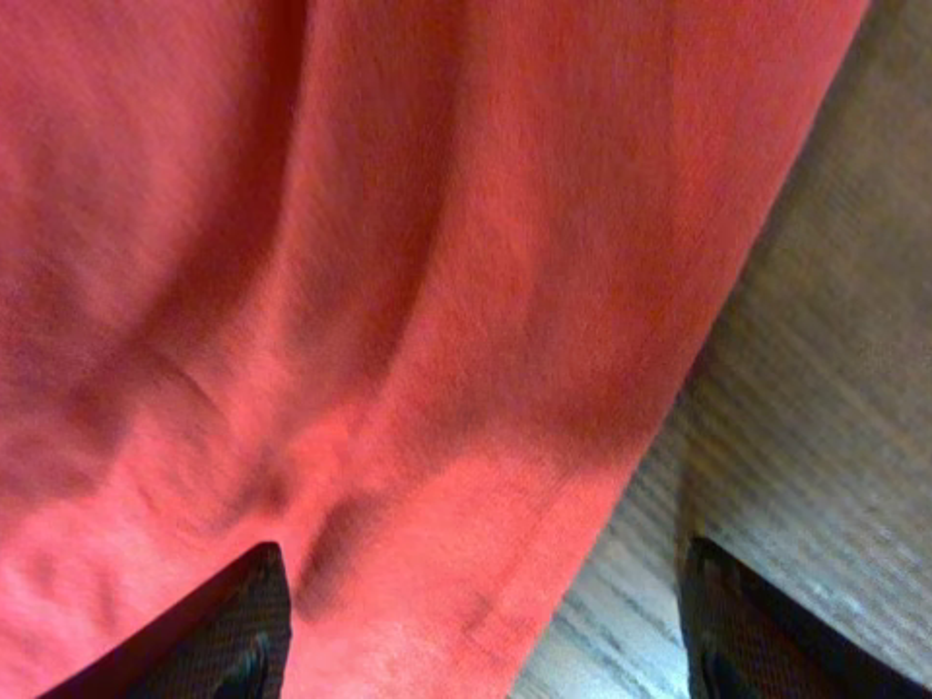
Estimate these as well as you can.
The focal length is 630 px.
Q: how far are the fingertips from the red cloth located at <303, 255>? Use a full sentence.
Measured at the fingertips, my distance to the red cloth located at <303, 255> is 2.1 in.
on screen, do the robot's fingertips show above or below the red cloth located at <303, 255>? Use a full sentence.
In the photo, the robot's fingertips are below the red cloth located at <303, 255>.
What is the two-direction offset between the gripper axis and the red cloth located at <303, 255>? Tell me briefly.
Shift 1.0 in to the left and 1.8 in up.
